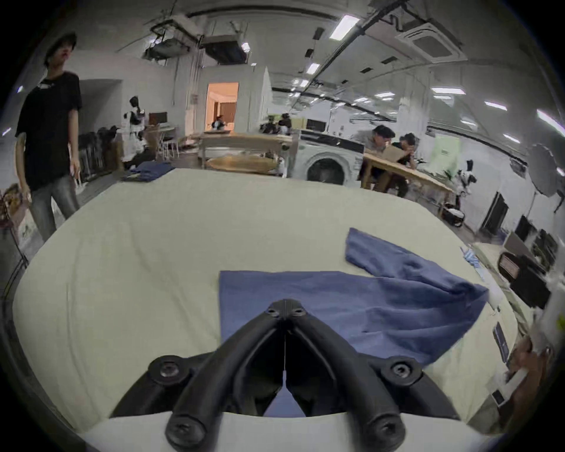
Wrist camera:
(1) Locate any shirt and estimate the distance from the camera (centimeters).
Solution: (352, 305), 27.7 cm
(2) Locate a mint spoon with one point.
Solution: The camera can't see the mint spoon from here.
